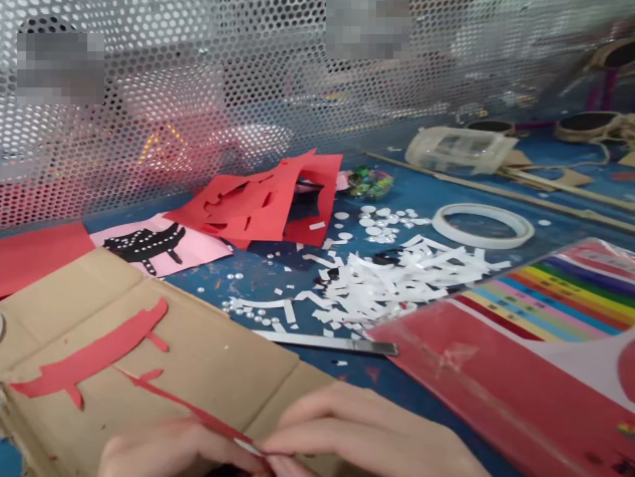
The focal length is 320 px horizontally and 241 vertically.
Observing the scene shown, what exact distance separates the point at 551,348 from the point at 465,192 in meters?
0.305

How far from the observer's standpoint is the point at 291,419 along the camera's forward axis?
0.165 m

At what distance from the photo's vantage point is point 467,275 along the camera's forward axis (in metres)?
0.409

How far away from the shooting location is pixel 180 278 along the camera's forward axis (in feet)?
1.110

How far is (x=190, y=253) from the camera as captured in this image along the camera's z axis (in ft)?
1.203

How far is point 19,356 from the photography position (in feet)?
0.729

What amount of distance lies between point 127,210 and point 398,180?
1.431ft

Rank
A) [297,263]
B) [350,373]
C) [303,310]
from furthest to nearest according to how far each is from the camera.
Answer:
1. [297,263]
2. [303,310]
3. [350,373]

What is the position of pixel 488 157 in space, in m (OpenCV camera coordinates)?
(0.224, -0.154, 0.569)

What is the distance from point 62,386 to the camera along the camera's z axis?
0.703 feet

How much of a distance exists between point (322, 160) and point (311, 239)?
12.6 centimetres

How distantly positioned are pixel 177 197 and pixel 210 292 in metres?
0.250

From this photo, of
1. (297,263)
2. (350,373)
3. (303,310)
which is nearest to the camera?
(350,373)

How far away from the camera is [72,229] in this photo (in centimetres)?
38.4

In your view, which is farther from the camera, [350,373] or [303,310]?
[303,310]

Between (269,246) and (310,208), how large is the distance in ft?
0.373

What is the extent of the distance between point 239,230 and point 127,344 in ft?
0.679

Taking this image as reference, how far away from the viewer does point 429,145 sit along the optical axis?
58.3 cm

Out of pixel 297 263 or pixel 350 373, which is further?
pixel 297 263

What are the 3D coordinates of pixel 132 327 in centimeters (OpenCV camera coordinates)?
(-16.9, 11.6, 27.1)

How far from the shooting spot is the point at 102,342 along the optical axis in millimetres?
252

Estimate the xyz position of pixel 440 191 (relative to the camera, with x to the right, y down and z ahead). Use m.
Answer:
(0.165, -0.094, 0.566)
